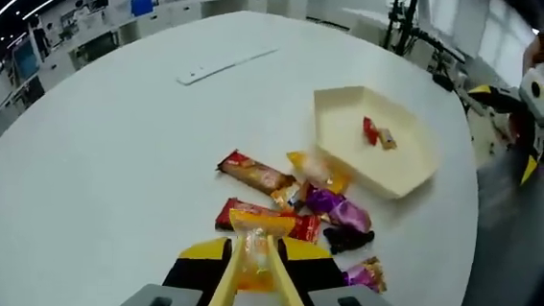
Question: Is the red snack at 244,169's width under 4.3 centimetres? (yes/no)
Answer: Yes

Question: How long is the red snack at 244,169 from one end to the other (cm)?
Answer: 7.1

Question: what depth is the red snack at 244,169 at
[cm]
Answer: 21.8

